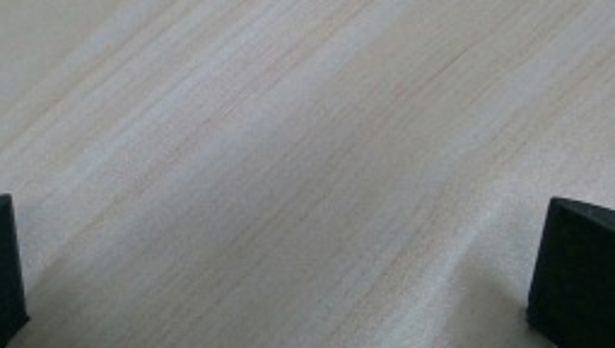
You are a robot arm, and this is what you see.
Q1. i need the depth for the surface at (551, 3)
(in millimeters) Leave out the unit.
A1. 142

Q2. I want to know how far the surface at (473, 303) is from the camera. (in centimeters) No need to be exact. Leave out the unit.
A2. 10

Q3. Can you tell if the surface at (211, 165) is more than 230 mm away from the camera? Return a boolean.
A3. False

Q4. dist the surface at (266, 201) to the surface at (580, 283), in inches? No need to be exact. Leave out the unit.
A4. 2

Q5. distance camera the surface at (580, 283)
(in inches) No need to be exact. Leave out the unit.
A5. 3

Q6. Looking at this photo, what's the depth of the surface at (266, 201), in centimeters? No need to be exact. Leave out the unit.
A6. 11

